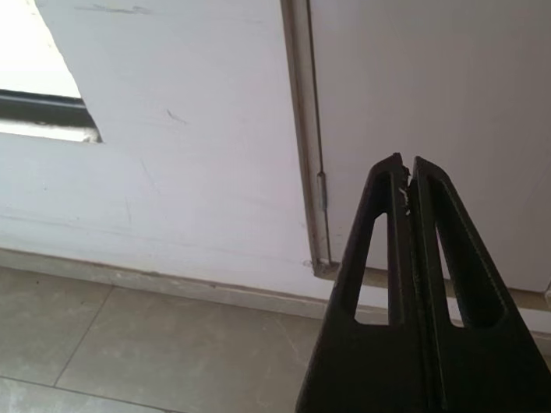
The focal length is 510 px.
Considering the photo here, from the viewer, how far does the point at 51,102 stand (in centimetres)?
112.0

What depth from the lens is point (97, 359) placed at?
1348 millimetres

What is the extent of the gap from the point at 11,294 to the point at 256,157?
36.11 inches

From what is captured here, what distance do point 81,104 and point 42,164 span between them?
0.183 m

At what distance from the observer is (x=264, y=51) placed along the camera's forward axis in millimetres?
799

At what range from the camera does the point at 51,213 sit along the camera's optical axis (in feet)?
4.370

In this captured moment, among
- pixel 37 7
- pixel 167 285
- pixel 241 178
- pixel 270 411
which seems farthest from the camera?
pixel 167 285

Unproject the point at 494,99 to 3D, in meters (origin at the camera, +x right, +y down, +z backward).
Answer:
(0.347, -0.171, -0.763)

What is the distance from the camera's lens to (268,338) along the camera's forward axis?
4.310 ft

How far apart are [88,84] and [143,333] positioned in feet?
2.218

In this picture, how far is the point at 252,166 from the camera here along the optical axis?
1.000 metres

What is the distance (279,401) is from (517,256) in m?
0.632

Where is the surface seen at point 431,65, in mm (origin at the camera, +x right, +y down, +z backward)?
(240, -217, -755)

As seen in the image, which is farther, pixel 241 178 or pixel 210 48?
pixel 241 178

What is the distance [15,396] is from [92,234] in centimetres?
40.9

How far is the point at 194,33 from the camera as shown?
2.682ft

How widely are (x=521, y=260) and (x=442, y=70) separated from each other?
49.4 centimetres

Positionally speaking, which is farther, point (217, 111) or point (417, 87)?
point (217, 111)

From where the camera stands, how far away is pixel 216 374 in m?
1.274

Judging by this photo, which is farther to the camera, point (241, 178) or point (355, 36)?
point (241, 178)

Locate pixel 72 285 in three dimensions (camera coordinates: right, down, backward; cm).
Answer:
(-54.0, 21.3, -150.6)

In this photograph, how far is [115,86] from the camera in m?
0.949

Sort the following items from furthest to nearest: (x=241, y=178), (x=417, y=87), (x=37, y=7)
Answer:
(x=241, y=178) → (x=37, y=7) → (x=417, y=87)
